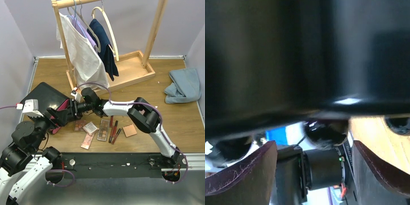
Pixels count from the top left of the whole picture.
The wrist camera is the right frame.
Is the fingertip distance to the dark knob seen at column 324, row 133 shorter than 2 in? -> Yes.
